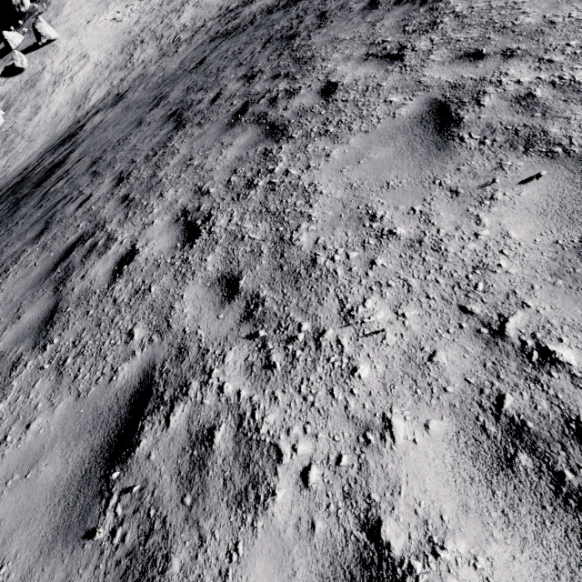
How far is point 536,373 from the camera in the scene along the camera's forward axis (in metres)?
1.55

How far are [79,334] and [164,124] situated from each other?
7387 millimetres

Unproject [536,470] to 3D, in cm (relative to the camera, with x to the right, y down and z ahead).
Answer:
(112, 82, 133)

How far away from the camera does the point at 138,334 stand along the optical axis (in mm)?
2850

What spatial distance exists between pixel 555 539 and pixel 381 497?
2.24 feet

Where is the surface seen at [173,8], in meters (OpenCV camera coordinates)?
(-13.68, -32.81, 33.81)

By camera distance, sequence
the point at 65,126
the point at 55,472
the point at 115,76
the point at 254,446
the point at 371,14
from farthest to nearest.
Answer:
the point at 115,76 → the point at 65,126 → the point at 371,14 → the point at 55,472 → the point at 254,446

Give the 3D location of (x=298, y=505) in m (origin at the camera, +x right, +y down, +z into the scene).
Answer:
(0.04, 1.14, 1.54)

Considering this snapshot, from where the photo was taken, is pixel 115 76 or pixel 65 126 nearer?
pixel 65 126

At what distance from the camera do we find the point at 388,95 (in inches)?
151

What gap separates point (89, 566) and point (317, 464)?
1.51m

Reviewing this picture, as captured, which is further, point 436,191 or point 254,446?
point 436,191

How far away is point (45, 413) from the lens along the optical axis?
2.67 meters

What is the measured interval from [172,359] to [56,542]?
130 centimetres

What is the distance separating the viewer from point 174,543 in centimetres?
165

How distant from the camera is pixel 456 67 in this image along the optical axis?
11.8ft

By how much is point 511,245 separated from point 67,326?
445 cm

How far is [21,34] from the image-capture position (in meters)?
52.1

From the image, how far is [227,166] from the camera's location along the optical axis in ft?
14.6

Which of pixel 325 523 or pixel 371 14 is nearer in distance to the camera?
pixel 325 523

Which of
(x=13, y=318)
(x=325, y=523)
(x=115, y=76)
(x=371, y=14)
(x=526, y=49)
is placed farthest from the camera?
(x=115, y=76)

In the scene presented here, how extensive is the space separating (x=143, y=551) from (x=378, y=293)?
85.0 inches

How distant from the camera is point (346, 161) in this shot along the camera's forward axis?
3275mm
